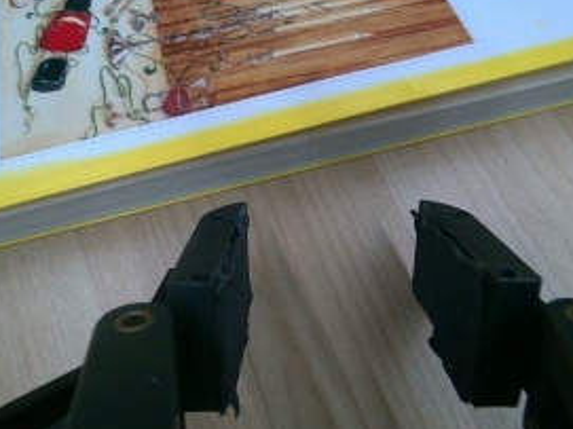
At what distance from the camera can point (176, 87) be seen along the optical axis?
12.2 centimetres

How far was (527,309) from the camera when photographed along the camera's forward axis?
0.07 m

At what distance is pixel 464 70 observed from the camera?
12.2 centimetres

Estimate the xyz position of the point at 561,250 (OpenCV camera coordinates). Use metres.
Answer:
(0.070, 0.009, 0.115)

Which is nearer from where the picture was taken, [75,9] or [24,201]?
[24,201]

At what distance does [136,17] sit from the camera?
0.430 feet

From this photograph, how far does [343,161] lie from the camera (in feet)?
0.40

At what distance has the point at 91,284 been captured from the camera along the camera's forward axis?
0.367 ft

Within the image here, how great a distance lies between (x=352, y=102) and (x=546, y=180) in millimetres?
56

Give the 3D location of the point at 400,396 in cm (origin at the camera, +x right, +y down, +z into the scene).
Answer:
(2.6, 4.1, 10.5)

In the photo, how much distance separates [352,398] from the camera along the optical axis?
0.10 metres

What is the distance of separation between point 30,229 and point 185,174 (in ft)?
0.14

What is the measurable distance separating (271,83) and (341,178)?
0.03 metres

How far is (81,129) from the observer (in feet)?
0.39

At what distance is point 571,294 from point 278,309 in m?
0.07

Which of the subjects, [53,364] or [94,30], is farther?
[94,30]

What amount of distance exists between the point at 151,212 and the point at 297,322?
4.6 cm

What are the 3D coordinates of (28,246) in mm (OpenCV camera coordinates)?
(-64, 8, 115)

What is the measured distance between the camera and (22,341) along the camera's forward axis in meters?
0.11

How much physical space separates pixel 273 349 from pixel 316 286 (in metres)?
0.02
